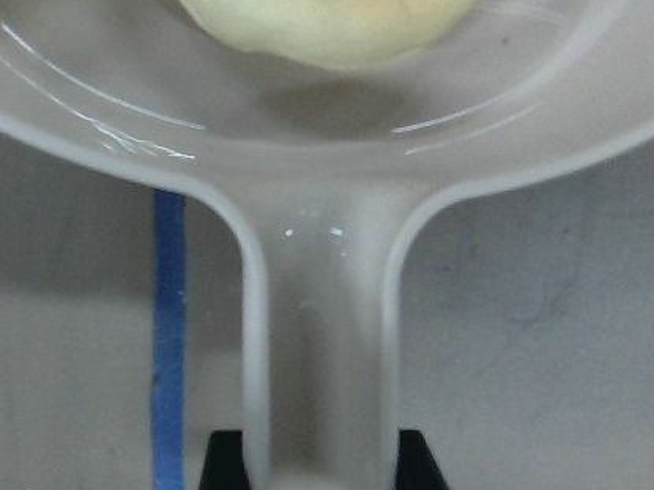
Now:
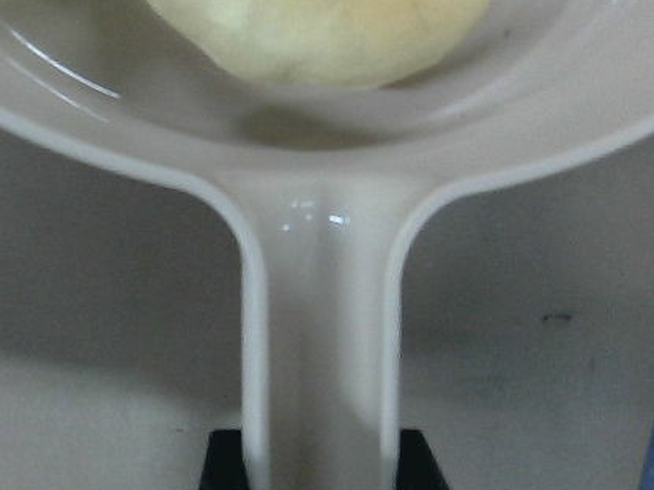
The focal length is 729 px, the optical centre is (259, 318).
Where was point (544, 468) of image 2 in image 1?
out of view
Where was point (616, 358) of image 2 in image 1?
out of view
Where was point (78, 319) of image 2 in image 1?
hidden
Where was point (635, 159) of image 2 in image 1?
out of view
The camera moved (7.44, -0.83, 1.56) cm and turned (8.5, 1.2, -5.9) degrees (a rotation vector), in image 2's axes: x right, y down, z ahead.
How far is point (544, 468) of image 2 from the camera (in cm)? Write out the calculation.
Same point in image 1: out of view, so can't triangulate
Estimated depth ≈ 22.3 cm
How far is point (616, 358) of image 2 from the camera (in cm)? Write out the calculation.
Same point in image 1: out of view, so can't triangulate
Estimated depth ≈ 22.3 cm
